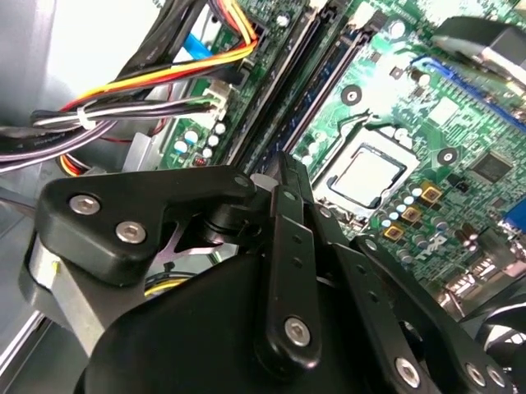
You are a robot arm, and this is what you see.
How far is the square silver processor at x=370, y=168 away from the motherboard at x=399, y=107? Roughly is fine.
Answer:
Roughly 4 centimetres
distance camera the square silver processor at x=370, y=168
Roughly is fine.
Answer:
Roughly 20 centimetres
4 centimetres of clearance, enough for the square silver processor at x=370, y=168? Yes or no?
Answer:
No
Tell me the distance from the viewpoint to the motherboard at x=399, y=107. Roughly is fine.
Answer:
Roughly 19 centimetres
